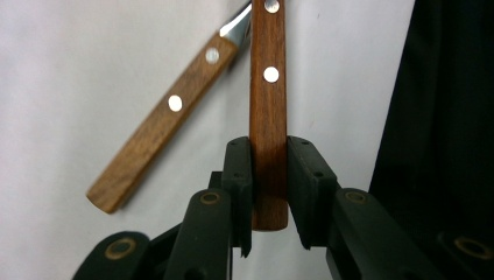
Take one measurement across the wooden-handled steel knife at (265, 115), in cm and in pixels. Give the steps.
Actual span ≈ 1.2 cm
Endpoints: (249, 115), (285, 115)
Span in pixels = 285 − 249 = 36 px
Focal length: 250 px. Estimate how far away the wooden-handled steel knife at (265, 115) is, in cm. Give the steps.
Distance from the camera = focal length × actual span ÷ span in pixels = 250 × 1.2 ÷ 36 = 8.3 cm
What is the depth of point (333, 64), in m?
0.123
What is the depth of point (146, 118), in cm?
11.6
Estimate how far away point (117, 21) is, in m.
0.126
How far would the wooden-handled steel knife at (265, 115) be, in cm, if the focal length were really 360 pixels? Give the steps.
Distance from the camera = focal length × actual span ÷ span in pixels = 360 × 1.2 ÷ 36 = 12.0 cm
